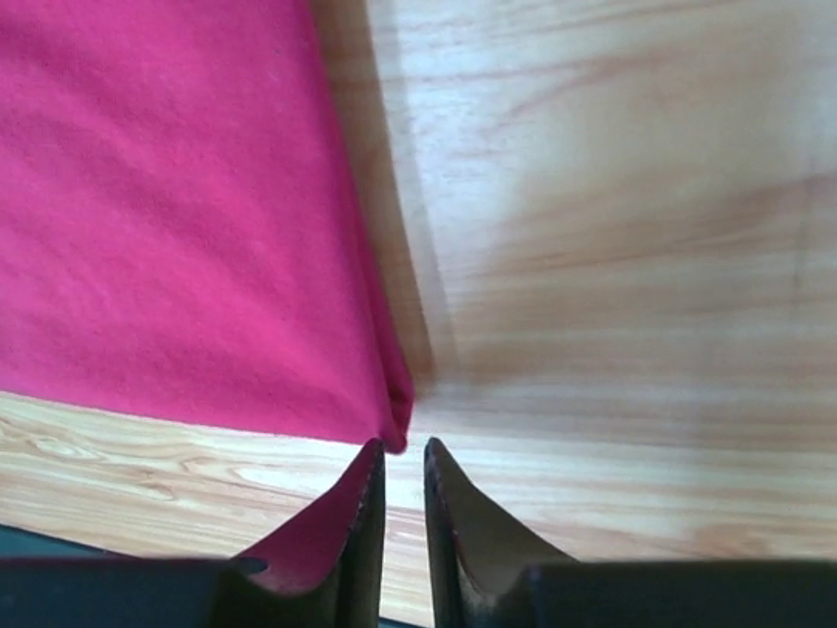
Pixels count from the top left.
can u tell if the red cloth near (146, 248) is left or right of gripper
left
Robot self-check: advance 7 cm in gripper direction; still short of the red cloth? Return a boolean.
false
